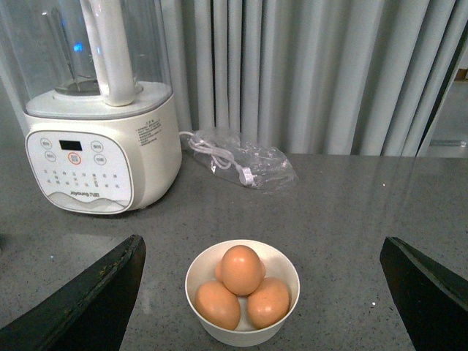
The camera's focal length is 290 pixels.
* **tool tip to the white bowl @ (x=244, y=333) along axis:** 3.0 inches
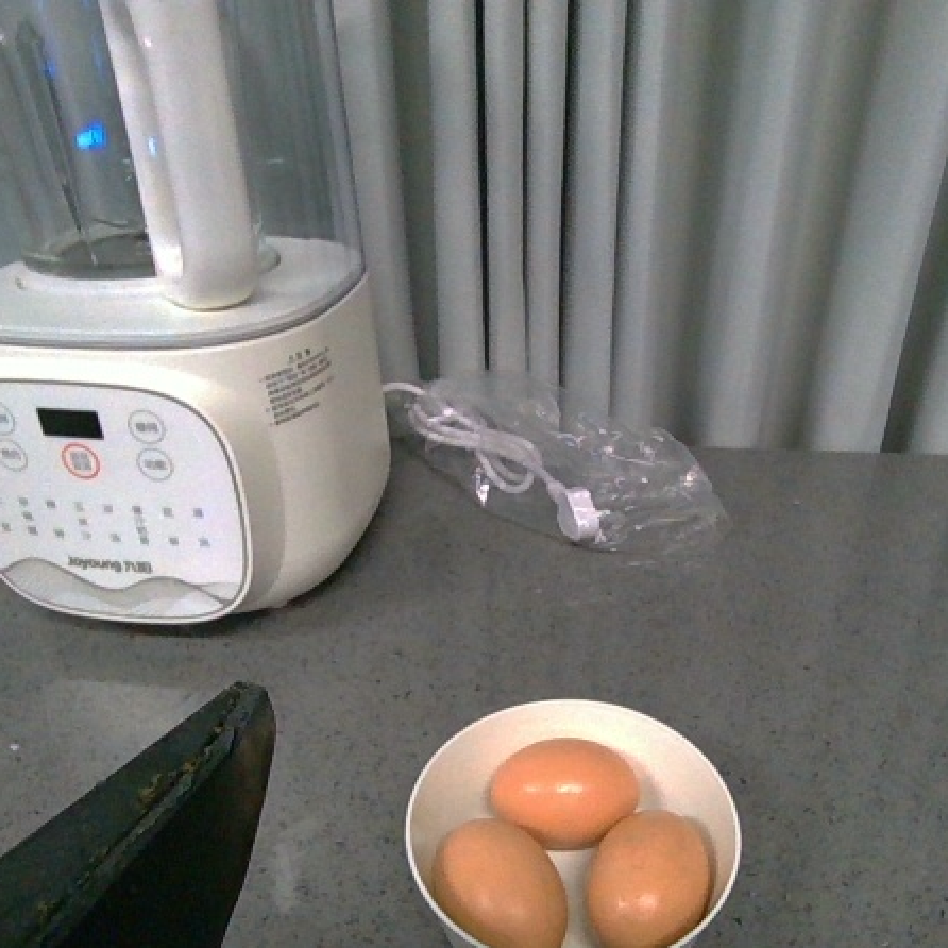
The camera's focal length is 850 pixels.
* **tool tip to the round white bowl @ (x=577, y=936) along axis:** 4.4 inches
